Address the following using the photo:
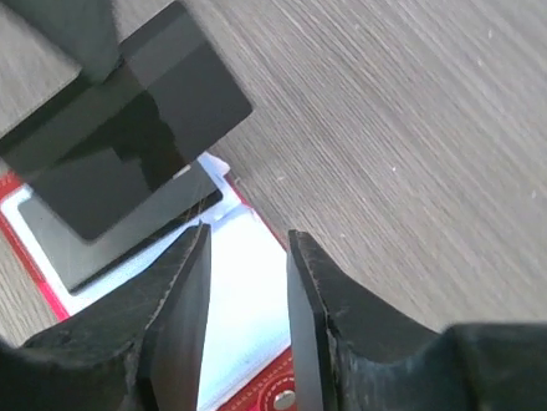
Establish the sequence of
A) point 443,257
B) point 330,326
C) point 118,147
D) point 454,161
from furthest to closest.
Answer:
point 454,161 > point 443,257 > point 118,147 > point 330,326

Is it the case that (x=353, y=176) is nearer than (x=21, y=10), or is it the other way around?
(x=21, y=10)

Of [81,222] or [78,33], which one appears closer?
[78,33]

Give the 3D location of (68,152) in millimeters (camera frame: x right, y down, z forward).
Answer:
(-70, -18, 180)

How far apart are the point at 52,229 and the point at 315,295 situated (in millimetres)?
191

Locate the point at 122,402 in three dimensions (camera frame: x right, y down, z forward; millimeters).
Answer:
(-16, 20, 55)

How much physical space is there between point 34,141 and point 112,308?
110 millimetres

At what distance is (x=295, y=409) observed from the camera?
0.24 metres

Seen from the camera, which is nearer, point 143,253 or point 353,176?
point 143,253

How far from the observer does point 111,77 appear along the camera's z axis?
0.18 meters

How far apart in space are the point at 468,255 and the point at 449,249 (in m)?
0.01

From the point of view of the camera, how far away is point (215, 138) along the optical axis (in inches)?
8.21

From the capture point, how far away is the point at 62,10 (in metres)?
0.16

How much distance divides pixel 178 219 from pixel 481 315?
156 millimetres

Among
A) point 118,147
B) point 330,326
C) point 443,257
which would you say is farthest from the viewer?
point 443,257

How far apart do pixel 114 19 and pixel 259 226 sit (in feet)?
0.41

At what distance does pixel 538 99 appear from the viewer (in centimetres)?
32.3

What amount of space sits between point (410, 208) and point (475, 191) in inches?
1.54

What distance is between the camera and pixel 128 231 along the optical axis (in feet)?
0.83

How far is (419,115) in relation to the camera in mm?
309

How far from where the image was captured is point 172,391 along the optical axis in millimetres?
86

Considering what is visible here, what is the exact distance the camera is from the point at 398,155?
298 millimetres

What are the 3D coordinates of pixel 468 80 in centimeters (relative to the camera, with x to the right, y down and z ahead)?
(11.6, -7.5, 32.2)
